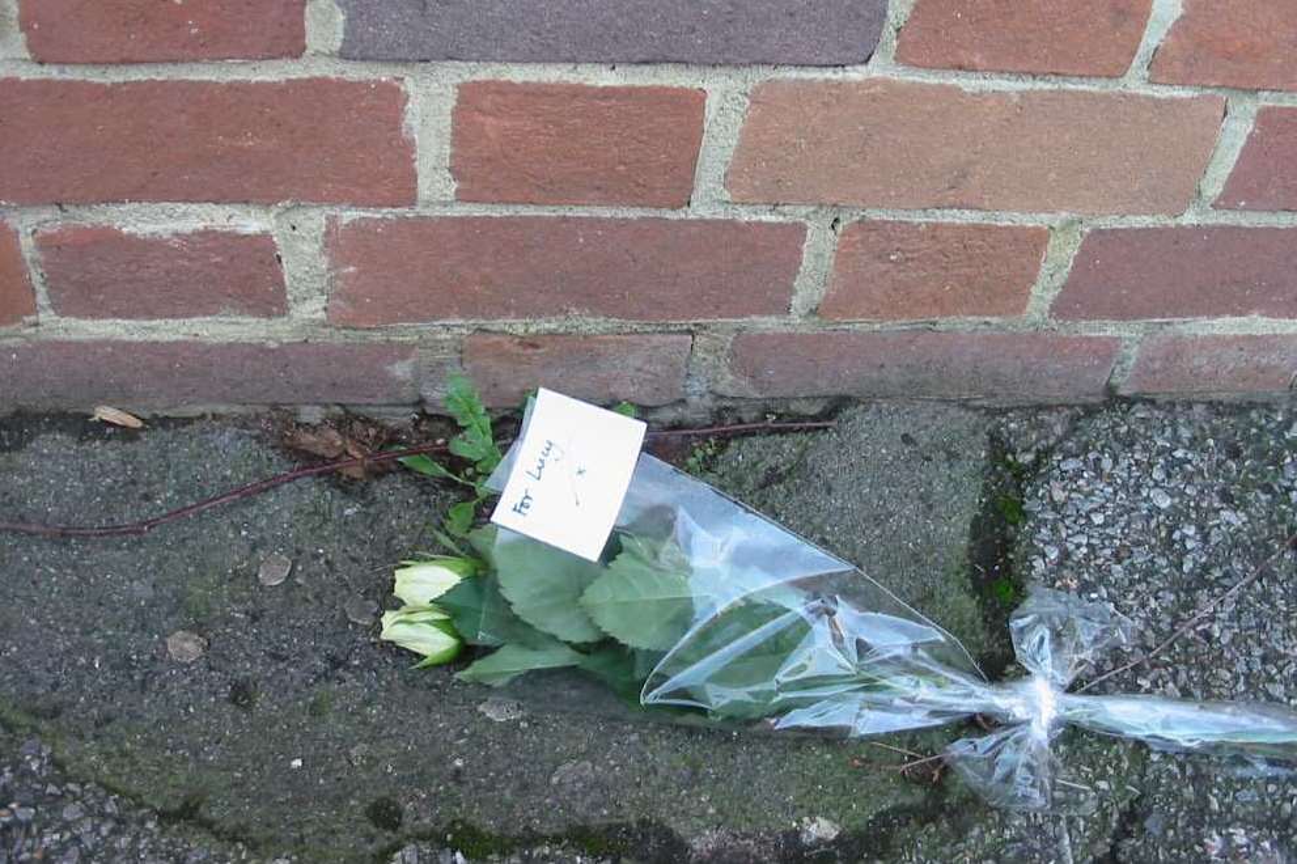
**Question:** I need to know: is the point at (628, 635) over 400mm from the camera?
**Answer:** Yes.

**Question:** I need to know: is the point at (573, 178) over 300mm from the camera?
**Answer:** Yes.

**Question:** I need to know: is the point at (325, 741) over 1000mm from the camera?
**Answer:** No.

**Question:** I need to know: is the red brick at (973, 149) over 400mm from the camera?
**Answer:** Yes.

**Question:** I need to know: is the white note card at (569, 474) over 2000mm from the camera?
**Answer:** No.

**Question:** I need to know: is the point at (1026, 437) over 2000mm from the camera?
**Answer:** No.

